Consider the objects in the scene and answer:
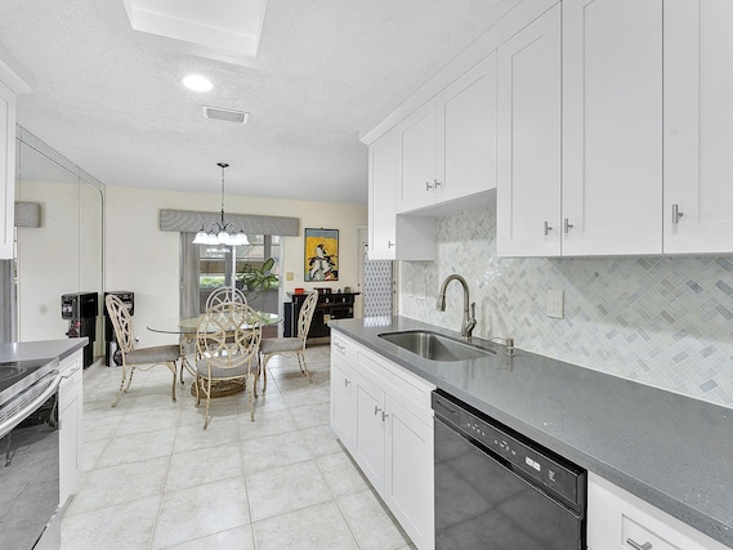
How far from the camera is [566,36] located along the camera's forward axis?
4.07ft

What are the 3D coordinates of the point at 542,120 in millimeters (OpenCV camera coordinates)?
(668, -585, 1332)

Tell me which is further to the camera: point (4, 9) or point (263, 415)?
point (263, 415)

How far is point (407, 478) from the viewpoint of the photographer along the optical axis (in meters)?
1.65

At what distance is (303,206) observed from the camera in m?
6.05

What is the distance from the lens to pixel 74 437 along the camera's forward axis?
205 cm

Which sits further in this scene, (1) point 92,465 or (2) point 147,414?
(2) point 147,414

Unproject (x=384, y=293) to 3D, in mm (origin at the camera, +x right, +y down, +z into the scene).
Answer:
(348, 336, 6732)

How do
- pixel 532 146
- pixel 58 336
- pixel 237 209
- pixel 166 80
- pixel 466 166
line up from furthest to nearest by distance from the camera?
pixel 237 209
pixel 58 336
pixel 166 80
pixel 466 166
pixel 532 146

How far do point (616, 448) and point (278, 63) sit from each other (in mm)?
2178

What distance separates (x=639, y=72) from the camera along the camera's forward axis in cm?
102

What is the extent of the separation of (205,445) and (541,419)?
2.54 meters

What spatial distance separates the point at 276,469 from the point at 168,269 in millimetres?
3945

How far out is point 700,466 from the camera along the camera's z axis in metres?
0.77

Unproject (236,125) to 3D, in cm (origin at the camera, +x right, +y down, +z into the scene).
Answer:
(-102, -118, 284)

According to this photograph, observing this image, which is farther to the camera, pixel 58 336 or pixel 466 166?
pixel 58 336

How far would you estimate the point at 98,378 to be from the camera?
4.17 metres

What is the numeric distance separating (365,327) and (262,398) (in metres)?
1.75

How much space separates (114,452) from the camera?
8.48ft

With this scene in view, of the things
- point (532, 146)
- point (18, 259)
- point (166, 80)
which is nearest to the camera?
point (532, 146)

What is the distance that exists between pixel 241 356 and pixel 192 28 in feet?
8.06

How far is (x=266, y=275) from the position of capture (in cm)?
596

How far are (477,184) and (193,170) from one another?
3.63m
